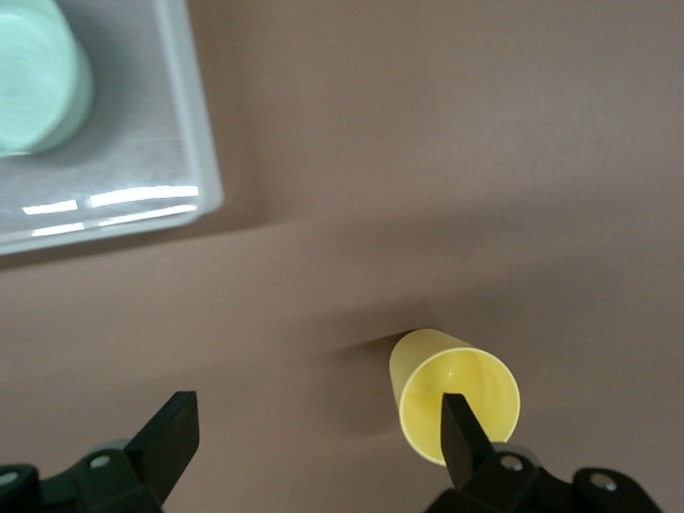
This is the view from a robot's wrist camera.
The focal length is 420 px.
left or right the small yellow plastic cup at (x=466, y=373):
right
end effector to the small yellow plastic cup at (x=466, y=373) axial:
14.5 centimeters
